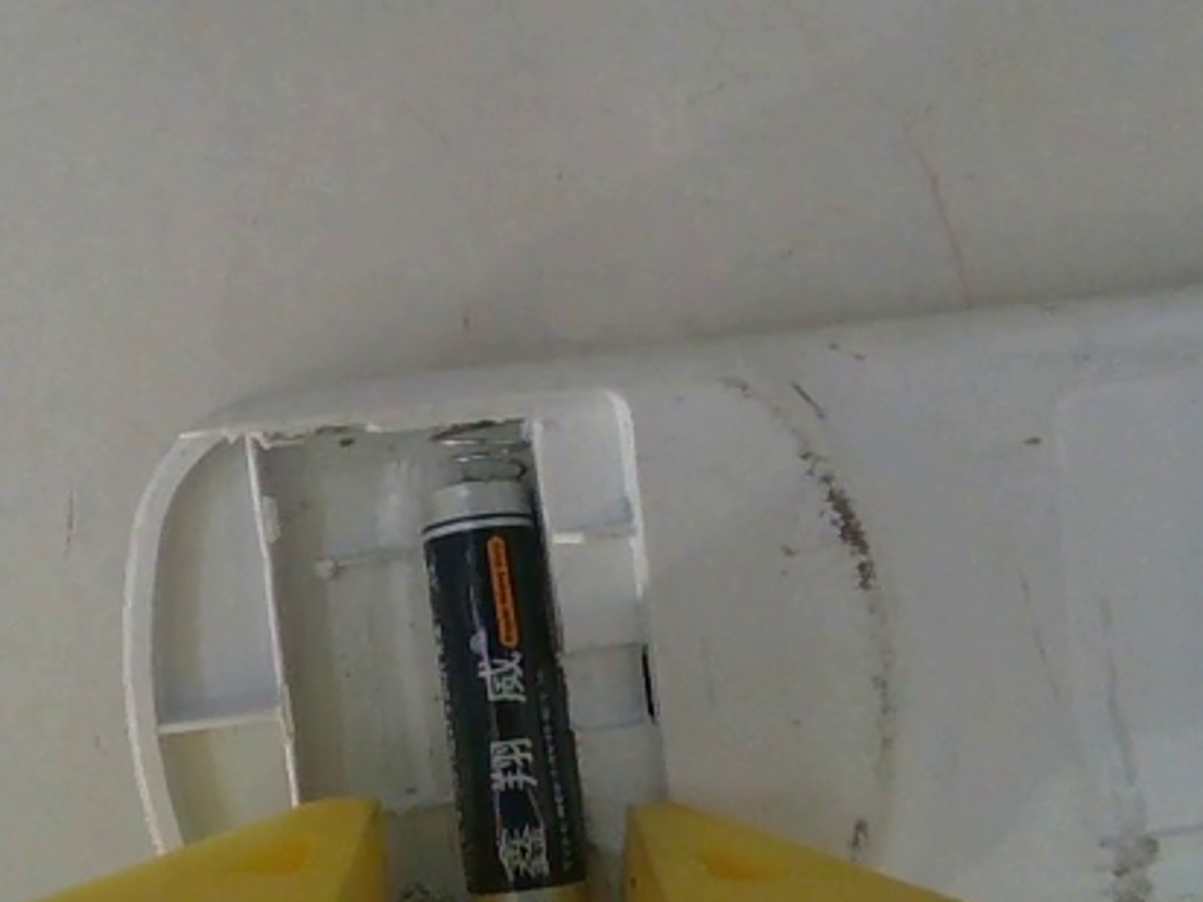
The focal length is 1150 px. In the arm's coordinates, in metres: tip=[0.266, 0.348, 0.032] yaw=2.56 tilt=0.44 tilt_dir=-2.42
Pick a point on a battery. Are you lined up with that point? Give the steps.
Battery: at (486, 561)
Going straight down, the gripper lands at: (507, 853)
Error right in the image ≈ -0.002 m
Error up in the image ≈ 0.024 m
Image right, in the arm's axes = (cos(yaw), sin(yaw)) = (cos(2.56), sin(2.56)) = (-0.836, 0.549)
Image up, in the arm's axes = (-sin(yaw), cos(yaw)) = (-0.549, -0.836)
Move = error right × image right + error up × image up = -0.002 × (-0.836, 0.549) + 0.024 × (-0.549, -0.836) = (-0.012, -0.021) m
Target = tip + move = (0.266, 0.348) + (-0.012, -0.021) = (0.254, 0.327) m
Distance to move = √((-0.012)² + (-0.021)²) = 0.024 m
Lined up (within 0.02 m)? 0.024 ≥ 0.02, so no
